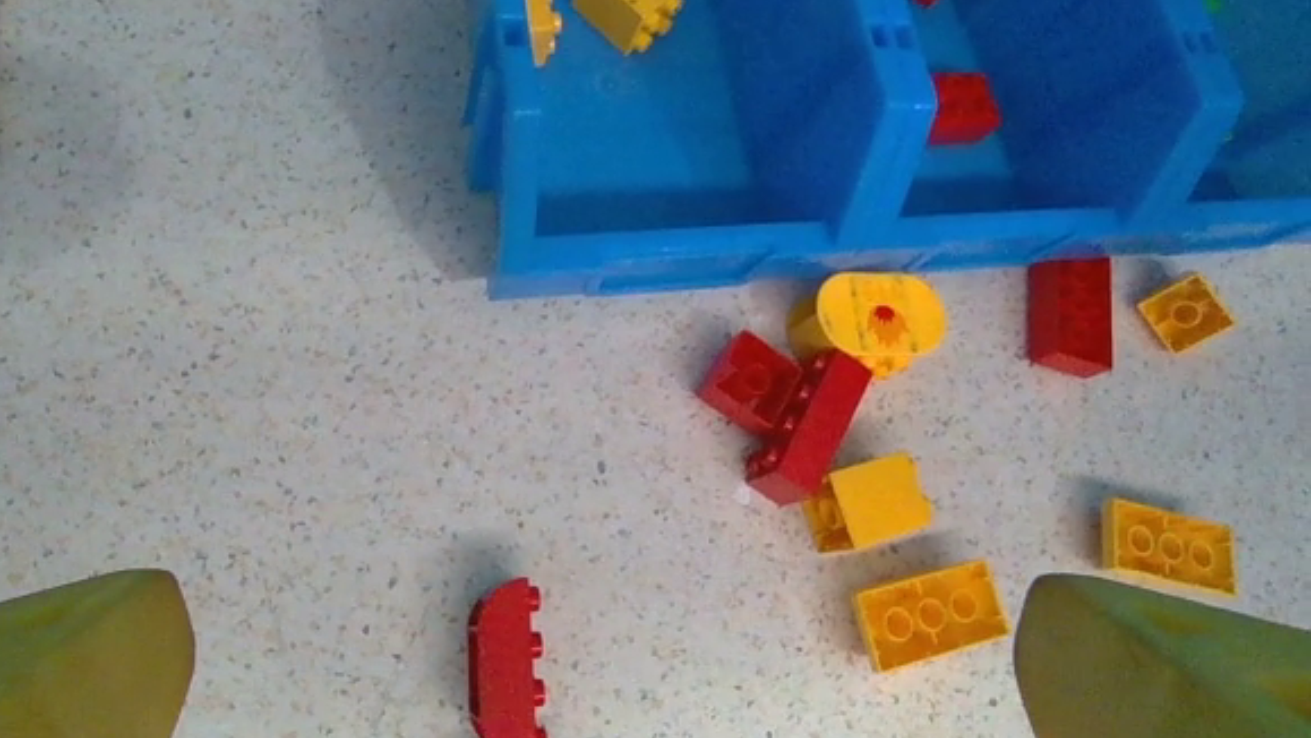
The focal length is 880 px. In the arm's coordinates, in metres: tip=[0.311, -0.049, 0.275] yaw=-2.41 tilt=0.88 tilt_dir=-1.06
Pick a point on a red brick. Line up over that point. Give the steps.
Red brick: at (508, 675)
Spot straight below the gripper: (420, 637)
Error right in the picture ~ 0.028 m
Error up in the picture ~ -0.012 m
Picture right, in the arm's axes = (cos(yaw), sin(yaw)) = (cos(-2.41), sin(-2.41)) = (-0.744, -0.668)
Picture up, in the arm's axes = (-sin(yaw), cos(yaw)) = (0.668, -0.744)
Move = error right * picture right + error up * picture up = 0.028 * (-0.744, -0.668) + (-0.012) * (0.668, -0.744) = (-0.029, -0.010) m
Goal = tip + move = (0.311, -0.049) + (-0.029, -0.010) = (0.282, -0.059) m
Length of the move = sqrt((-0.029)**2 + (-0.010)**2) = 0.031 m
Already lined up (within 0.02 m)? 0.031 >= 0.02, so no
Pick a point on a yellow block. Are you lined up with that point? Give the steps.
Yellow block: at (877, 315)
Spot straight below the gripper: (420, 637)
Error right in the picture ~ 0.185 m
Error up in the picture ~ 0.135 m
Picture right, in the arm's axes = (cos(yaw), sin(yaw)) = (cos(-2.41), sin(-2.41)) = (-0.744, -0.668)
Picture up, in the arm's axes = (-sin(yaw), cos(yaw)) = (0.668, -0.744)
Move = error right * picture right + error up * picture up = 0.185 * (-0.744, -0.668) + 0.135 * (0.668, -0.744) = (-0.047, -0.224) m
Goal = tip + move = (0.311, -0.049) + (-0.047, -0.224) = (0.264, -0.273) m
Length of the move = sqrt((-0.047)**2 + (-0.224)**2) = 0.229 m
Lined up (within 0.02 m)? 0.229 >= 0.02, so no
